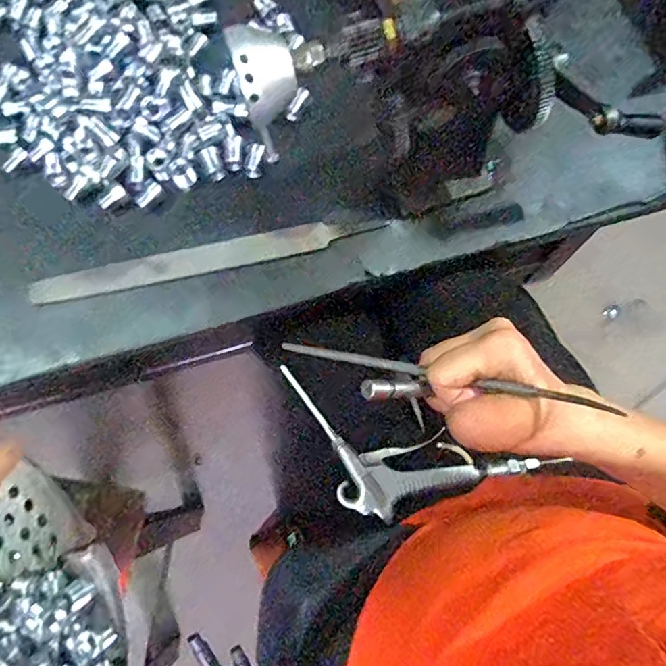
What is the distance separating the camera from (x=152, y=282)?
1.481 feet

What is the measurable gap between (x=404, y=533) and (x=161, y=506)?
619 mm

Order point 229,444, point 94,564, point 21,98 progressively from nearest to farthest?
point 94,564 → point 21,98 → point 229,444

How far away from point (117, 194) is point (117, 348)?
5.14 inches

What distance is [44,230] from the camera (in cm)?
45.8

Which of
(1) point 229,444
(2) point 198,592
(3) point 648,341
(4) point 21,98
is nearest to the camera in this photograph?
(4) point 21,98

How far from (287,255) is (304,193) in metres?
0.058

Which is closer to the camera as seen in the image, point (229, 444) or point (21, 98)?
point (21, 98)

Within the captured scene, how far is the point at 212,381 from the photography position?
1.017 metres

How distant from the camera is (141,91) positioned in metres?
0.441

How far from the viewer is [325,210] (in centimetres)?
45.6

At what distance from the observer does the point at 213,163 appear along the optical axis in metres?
0.460

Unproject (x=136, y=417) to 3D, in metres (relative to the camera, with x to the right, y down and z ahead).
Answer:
(-0.353, 0.152, 0.951)

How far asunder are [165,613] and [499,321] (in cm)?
81.7

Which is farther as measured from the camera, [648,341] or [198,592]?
[648,341]

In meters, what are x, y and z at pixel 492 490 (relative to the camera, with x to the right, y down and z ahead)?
(0.131, 0.130, 0.437)

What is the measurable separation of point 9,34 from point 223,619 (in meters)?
0.884

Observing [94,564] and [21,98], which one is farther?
[21,98]

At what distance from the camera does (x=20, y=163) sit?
1.515 feet

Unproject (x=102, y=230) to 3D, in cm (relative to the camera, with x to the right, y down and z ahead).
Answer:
(-19.8, -8.8, 45.4)

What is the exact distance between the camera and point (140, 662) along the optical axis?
0.807 metres

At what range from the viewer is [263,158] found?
1.504ft

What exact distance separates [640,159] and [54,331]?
529 millimetres
